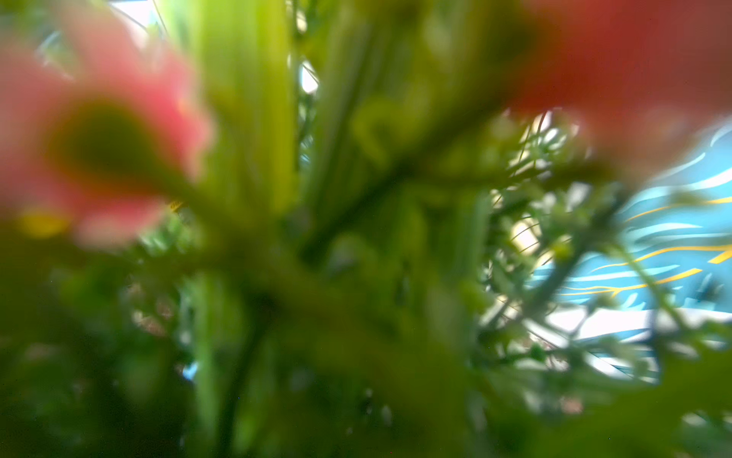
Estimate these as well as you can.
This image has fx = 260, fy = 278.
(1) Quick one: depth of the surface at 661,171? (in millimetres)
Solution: About 74 millimetres.
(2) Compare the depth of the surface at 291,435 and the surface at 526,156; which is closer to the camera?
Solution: The surface at 291,435.
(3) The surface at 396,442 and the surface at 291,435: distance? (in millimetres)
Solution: About 26 millimetres.
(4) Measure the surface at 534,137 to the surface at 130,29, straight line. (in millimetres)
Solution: About 117 millimetres.
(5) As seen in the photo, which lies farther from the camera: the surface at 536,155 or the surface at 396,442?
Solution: The surface at 536,155.
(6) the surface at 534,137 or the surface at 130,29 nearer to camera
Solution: The surface at 130,29.
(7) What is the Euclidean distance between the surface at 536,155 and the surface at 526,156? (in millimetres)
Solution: About 4 millimetres.
